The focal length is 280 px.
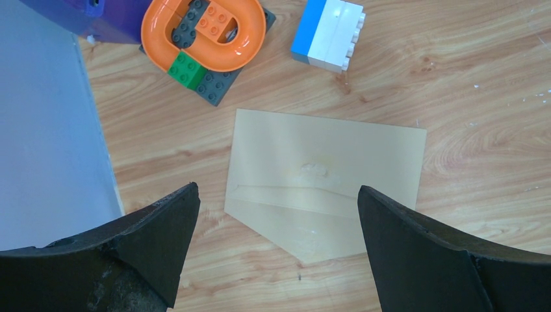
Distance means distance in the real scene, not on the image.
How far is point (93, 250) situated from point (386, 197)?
108mm

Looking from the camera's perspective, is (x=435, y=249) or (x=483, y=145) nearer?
(x=435, y=249)

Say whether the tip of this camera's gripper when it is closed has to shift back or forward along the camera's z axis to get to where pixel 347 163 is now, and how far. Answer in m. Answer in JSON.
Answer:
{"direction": "forward", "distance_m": 0.173}

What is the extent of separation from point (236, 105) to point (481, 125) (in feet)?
0.897

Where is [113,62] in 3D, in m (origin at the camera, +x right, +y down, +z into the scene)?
(-0.225, -0.129, 0.374)

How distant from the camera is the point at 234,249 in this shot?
35.3 centimetres

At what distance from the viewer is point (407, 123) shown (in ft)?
1.014

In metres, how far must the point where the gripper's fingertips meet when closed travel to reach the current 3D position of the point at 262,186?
0.193

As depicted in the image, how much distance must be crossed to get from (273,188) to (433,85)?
0.212 meters

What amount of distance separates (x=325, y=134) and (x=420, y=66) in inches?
4.96

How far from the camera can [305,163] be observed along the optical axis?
33.1cm

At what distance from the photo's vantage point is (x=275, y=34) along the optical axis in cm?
33.2

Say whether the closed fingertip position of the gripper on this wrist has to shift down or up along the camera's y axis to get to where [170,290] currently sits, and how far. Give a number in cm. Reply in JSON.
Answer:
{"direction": "down", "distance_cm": 3.6}

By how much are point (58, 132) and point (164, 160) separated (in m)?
0.137

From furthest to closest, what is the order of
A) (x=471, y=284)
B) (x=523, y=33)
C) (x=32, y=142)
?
(x=32, y=142)
(x=523, y=33)
(x=471, y=284)

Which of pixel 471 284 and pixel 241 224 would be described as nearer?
pixel 471 284

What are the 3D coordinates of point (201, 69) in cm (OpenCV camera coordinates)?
(-9.2, -10.3, 32.6)

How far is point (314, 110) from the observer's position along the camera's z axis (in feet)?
1.073

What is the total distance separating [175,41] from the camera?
344 mm

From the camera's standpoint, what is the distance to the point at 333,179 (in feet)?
1.068

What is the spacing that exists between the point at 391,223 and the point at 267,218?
246 mm

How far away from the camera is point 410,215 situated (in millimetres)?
102

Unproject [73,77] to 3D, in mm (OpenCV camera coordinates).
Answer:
(-292, -115, 391)

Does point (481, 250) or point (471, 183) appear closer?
point (481, 250)

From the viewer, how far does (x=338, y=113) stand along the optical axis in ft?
1.057

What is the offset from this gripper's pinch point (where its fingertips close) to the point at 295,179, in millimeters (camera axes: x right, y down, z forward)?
(19, 7, 184)

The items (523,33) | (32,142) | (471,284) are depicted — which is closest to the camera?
(471,284)
